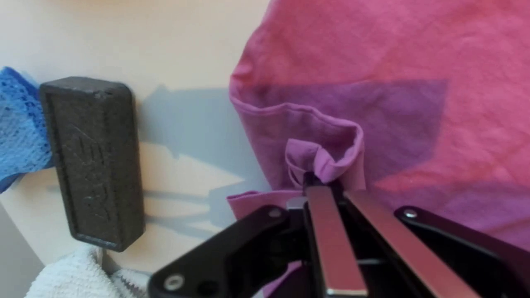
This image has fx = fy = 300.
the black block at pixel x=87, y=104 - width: 57 millimeters.
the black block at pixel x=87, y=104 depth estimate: 188 millimeters.
